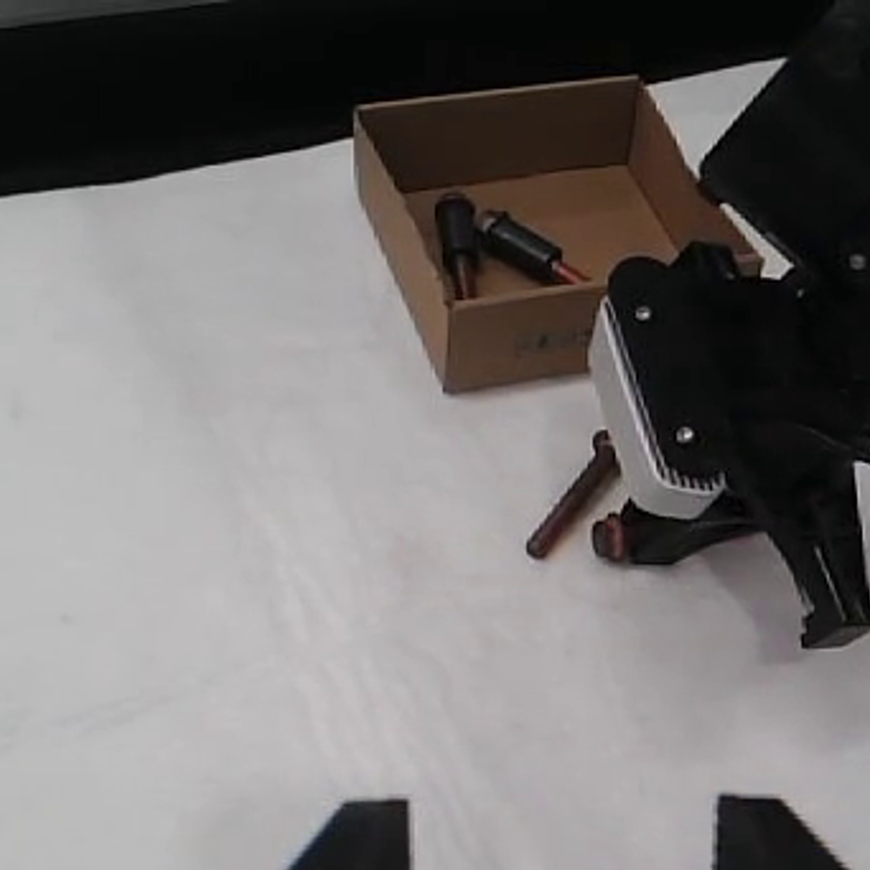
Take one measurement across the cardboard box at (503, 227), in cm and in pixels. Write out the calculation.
True size: about 15.6 cm
Opposite edges: (392, 277), (681, 150)
Apparent size = sqrt((681 - 392)^2 + (277 - 150)^2) = 316 px
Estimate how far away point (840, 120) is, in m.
0.314
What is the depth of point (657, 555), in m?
0.482
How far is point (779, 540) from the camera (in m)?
0.365
